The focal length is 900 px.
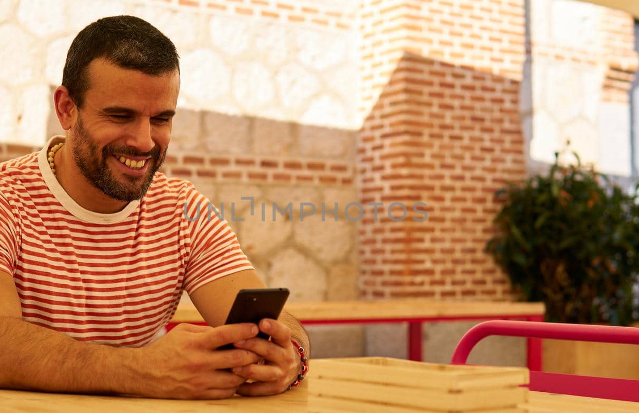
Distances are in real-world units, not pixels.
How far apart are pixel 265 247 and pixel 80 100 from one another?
3.52 m

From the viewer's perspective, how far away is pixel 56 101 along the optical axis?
6.32 ft

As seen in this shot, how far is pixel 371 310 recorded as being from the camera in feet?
14.1

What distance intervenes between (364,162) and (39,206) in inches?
159

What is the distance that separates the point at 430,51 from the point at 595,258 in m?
1.67

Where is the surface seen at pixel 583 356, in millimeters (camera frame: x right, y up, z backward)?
(1614, -914, -5542)

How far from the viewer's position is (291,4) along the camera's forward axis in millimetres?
5509

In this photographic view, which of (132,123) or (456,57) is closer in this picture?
(132,123)

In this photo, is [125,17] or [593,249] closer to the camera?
[125,17]

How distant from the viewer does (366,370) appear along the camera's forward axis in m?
1.10

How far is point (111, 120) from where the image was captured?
1.86 metres

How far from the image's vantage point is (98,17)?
4.85 meters

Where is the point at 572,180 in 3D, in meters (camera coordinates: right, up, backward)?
(1.66, 0.17, -5.97)

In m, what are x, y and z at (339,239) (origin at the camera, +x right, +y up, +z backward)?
(0.13, -0.20, -5.68)

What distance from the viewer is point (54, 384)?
1.41 metres

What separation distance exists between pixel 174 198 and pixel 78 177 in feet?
0.74

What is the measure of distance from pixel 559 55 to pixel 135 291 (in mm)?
5193

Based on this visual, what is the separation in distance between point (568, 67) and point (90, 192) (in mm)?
5227

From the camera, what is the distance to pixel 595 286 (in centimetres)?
589

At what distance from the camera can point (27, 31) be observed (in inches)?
186

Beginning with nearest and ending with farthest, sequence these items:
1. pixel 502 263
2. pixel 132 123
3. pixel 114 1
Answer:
pixel 132 123
pixel 114 1
pixel 502 263

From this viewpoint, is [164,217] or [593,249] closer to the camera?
[164,217]

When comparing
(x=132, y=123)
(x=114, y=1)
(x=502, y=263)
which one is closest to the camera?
(x=132, y=123)
